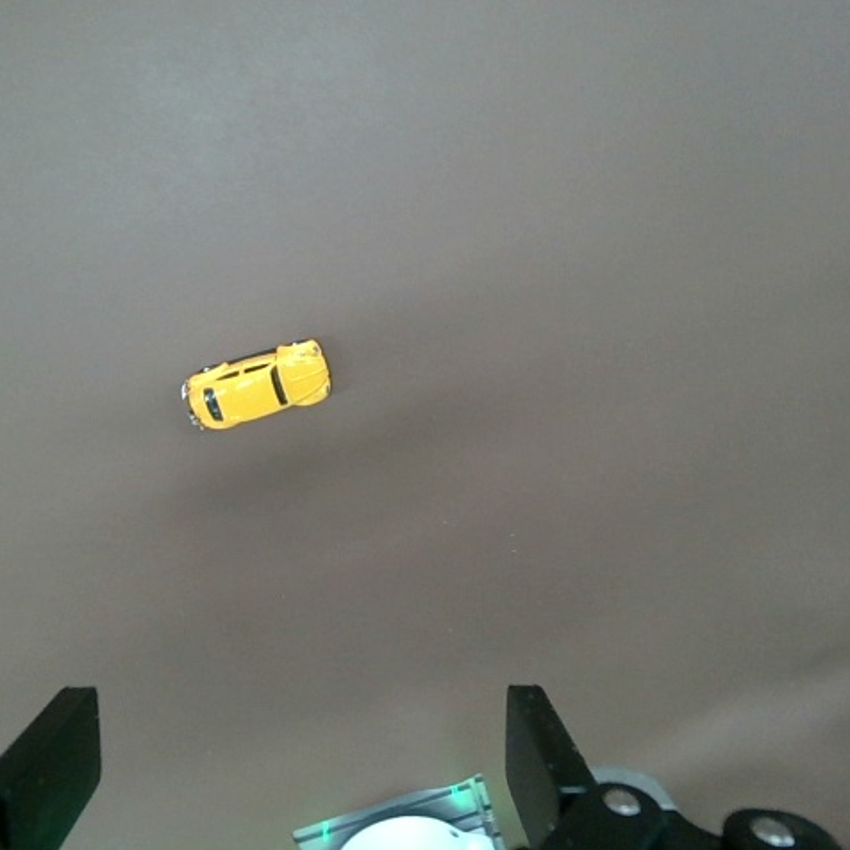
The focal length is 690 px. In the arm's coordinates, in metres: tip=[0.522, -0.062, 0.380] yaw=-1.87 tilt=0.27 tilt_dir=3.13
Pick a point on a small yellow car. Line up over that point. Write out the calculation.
Small yellow car: at (268, 383)
Where the gripper would land: (294, 354)
Error right in the image: about -0.019 m
Error up in the image: about -0.019 m
Image right, in the arm's axes = (cos(yaw), sin(yaw)) = (cos(-1.87), sin(-1.87)) = (-0.295, -0.956)
Image up, in the arm's axes = (-sin(yaw), cos(yaw)) = (0.956, -0.295)
Move = error right * image right + error up * image up = -0.019 * (-0.295, -0.956) + (-0.019) * (0.956, -0.295) = (-0.013, 0.024) m
Goal = tip + move = (0.522, -0.062) + (-0.013, 0.024) = (0.509, -0.038) m
Length of the move = sqrt((-0.013)^2 + 0.024^2) = 0.027 m
Lined up to begin with (within 0.02 m)? 0.027 >= 0.02, so no
